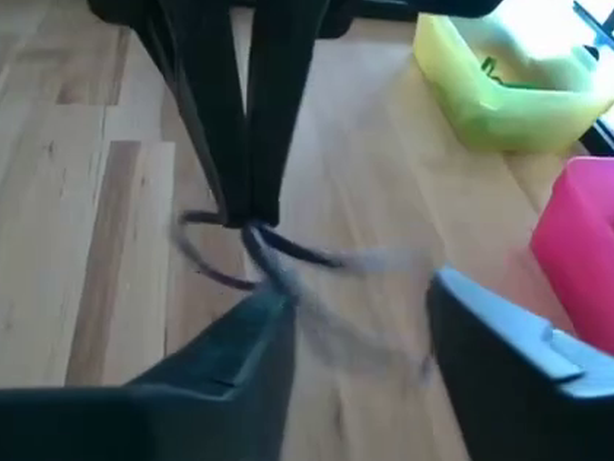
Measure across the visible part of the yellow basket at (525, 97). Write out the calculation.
True size ≈ 15.1 cm
Opposite edges: (429, 81), (604, 81)
Apparent size = 604 − 429 = 175 px
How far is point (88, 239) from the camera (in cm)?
27.6
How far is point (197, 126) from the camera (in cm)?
9.7
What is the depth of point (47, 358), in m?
0.227
